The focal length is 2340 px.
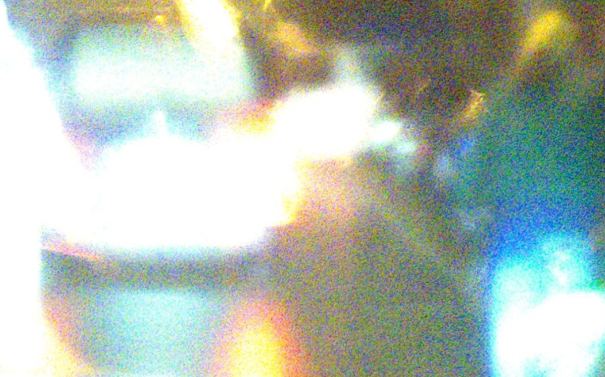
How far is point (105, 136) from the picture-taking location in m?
17.0

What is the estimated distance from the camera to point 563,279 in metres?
8.94

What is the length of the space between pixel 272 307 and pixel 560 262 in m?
8.41

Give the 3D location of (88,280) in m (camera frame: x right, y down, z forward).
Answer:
(-1.58, 0.67, 17.19)

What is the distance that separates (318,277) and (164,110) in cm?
166

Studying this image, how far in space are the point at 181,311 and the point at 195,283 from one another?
0.22 metres

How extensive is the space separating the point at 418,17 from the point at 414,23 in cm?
16

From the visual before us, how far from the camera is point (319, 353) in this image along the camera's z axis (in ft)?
43.6

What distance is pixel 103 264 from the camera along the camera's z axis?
17097mm

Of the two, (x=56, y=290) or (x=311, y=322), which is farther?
(x=56, y=290)

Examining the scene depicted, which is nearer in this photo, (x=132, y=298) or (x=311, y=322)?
(x=311, y=322)

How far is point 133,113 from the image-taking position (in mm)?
17055

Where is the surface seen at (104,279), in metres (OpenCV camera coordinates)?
(-1.44, 0.66, 16.96)

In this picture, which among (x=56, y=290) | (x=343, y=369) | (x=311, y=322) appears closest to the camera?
(x=343, y=369)

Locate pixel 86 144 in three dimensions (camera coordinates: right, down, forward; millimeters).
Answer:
(-1588, -321, 17160)

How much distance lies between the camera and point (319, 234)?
1706 cm

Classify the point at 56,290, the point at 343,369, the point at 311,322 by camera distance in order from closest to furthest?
the point at 343,369
the point at 311,322
the point at 56,290

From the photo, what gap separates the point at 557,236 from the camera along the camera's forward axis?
8.74 metres

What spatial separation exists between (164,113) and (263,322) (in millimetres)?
2989

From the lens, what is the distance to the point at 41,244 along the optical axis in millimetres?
17288

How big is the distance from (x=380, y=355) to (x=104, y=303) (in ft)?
14.2

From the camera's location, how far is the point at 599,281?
909 centimetres

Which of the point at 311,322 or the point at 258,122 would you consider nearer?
the point at 311,322
